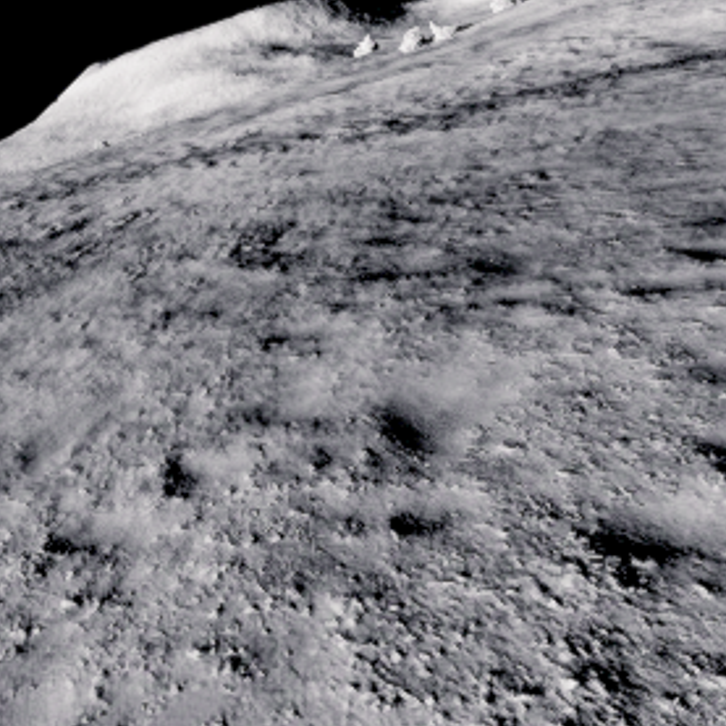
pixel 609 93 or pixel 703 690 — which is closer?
pixel 703 690

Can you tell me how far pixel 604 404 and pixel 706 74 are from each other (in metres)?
17.3

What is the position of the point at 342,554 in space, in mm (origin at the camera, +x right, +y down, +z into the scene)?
(-168, 1195, 5544)

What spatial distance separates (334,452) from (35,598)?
249 cm

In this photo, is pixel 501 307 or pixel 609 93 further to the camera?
pixel 609 93

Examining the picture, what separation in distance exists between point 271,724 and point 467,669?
1001 mm

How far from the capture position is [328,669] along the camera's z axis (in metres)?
4.59

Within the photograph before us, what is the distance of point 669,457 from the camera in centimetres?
572

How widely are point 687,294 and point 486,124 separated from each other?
1634cm

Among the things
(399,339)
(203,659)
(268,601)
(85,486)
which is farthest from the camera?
(399,339)

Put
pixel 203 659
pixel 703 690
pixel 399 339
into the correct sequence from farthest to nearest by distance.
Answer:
pixel 399 339
pixel 203 659
pixel 703 690

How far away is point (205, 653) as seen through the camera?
4926mm

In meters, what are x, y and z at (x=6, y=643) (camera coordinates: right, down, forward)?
(-2.35, 1.82, 5.47)

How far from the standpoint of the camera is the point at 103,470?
769cm

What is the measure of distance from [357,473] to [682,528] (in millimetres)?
2323

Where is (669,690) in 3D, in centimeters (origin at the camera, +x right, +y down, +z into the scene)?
(129, 139, 401)

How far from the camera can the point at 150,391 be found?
9412 mm

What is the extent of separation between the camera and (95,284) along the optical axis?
649 inches

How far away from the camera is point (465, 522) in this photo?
5556mm

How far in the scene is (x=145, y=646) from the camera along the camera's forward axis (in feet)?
16.8

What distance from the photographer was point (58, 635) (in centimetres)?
542

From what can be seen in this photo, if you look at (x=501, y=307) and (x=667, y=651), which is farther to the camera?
(x=501, y=307)

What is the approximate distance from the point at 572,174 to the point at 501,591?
10793 mm
